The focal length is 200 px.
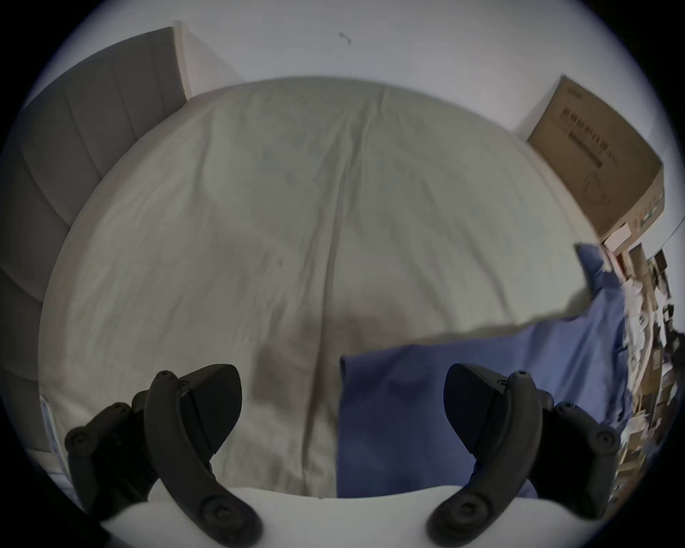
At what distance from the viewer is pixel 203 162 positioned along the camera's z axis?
15.1 cm

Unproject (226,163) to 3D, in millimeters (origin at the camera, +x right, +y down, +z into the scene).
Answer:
(-107, -102, 149)

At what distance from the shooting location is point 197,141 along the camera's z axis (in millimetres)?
171

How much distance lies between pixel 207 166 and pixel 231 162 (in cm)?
2.8

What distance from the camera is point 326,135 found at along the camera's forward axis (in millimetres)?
168

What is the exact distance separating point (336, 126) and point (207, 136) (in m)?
0.161

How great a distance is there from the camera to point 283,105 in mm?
205

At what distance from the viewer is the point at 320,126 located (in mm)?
176

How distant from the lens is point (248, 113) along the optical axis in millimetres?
197

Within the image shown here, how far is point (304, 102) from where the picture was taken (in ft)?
0.685

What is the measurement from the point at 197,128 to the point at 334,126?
8.17 inches

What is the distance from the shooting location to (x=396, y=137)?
0.173m

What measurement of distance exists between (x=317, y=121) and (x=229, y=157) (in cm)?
10.2

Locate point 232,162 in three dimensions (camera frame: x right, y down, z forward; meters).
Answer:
(-0.101, -0.103, 0.149)

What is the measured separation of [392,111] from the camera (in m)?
0.205

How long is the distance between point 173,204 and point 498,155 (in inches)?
14.94

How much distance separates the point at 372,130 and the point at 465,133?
0.148m

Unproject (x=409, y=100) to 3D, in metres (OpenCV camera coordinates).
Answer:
(0.106, -0.279, 0.235)
